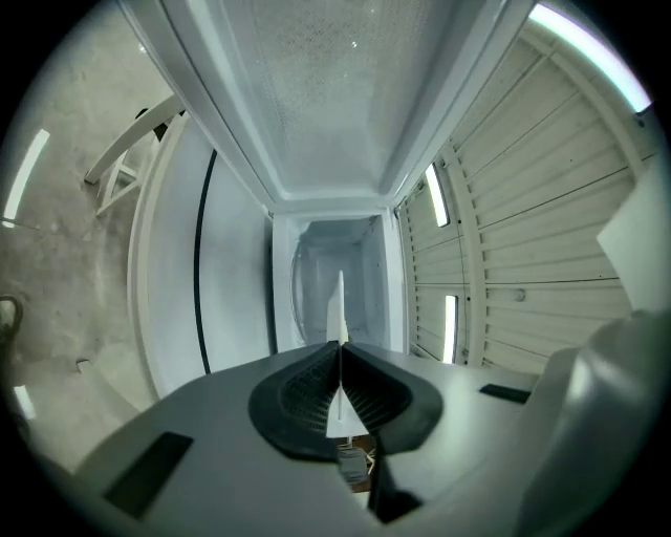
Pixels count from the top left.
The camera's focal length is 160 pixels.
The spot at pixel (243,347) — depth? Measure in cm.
18.4 cm
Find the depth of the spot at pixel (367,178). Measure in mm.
202 mm
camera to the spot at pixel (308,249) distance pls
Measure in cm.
52.2 cm
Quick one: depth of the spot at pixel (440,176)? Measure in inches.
84.0 in
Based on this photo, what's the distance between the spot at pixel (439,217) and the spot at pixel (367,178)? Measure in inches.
94.7 in
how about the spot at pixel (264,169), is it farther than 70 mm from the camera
yes
